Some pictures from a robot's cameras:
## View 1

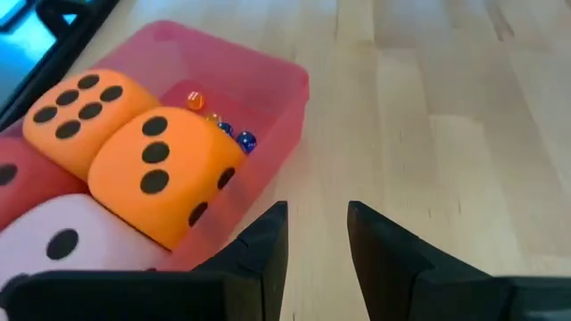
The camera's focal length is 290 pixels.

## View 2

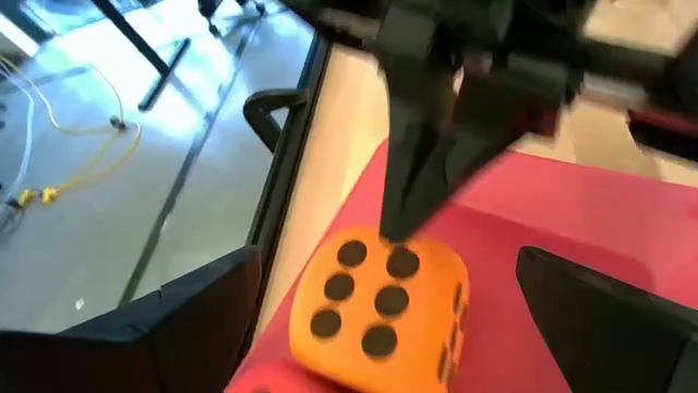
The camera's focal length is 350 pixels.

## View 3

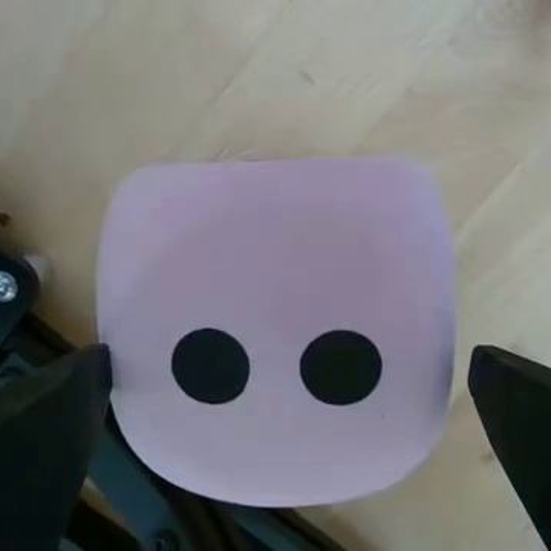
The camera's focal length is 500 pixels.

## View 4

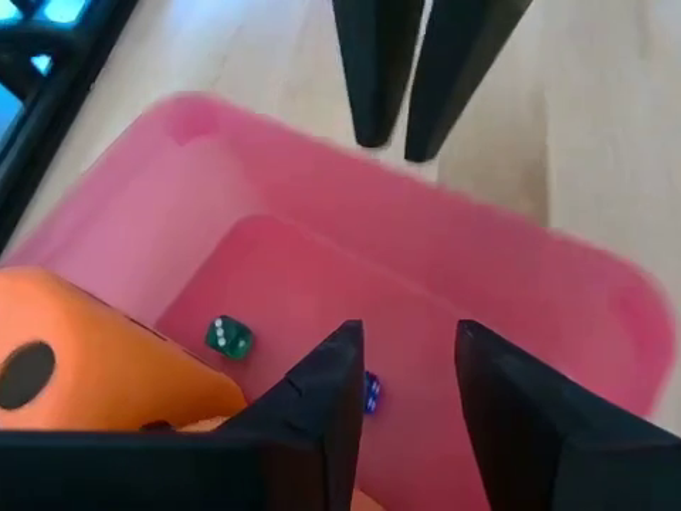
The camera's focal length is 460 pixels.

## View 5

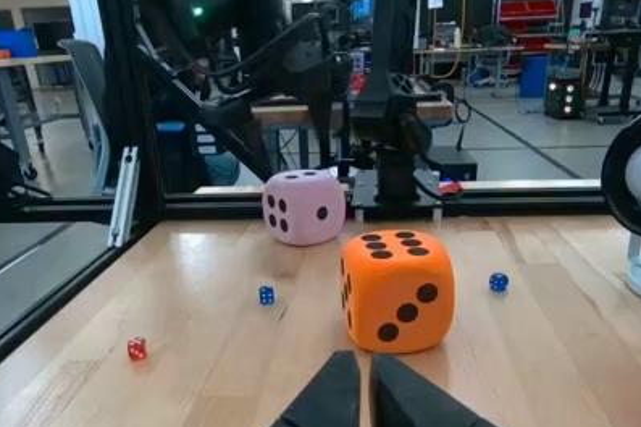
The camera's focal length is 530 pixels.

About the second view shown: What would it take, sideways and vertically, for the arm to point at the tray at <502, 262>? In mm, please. Right by 94 mm, then down by 70 mm.
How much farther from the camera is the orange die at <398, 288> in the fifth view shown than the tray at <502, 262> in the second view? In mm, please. 151 mm.
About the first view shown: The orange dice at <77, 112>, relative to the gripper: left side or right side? Left.
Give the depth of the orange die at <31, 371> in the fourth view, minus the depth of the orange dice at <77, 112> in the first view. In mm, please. -89 mm.
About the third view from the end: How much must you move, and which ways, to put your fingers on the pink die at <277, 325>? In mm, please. Left by 2 mm, then up by 9 mm, then forward by 3 mm.
